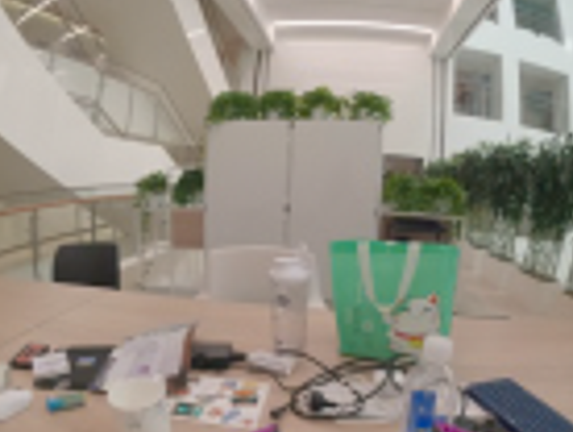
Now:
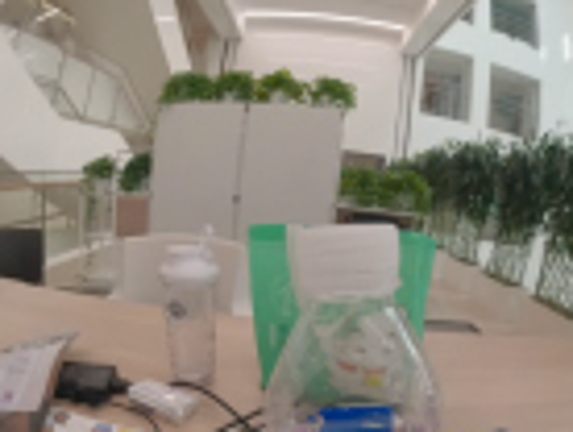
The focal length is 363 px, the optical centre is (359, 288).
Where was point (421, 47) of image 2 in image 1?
[450, 49]
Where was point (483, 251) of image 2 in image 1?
[520, 247]
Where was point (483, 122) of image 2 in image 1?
[516, 119]
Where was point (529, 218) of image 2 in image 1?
[559, 215]
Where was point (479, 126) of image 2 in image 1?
[512, 124]
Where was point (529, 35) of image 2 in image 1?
[553, 30]
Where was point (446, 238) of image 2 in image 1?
[484, 237]
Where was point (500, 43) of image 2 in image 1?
[525, 39]
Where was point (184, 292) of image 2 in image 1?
[289, 289]
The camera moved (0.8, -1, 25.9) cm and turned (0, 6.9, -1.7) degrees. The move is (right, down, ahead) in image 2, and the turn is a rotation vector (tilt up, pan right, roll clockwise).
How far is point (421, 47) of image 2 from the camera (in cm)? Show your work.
In image 1: (450, 49)
Lens distortion: too large to triangulate
Estimated depth ≈ 598.8 cm
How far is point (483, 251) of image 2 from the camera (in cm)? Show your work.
In image 1: (520, 247)
Lens distortion: too large to triangulate
Estimated depth ≈ 398.5 cm
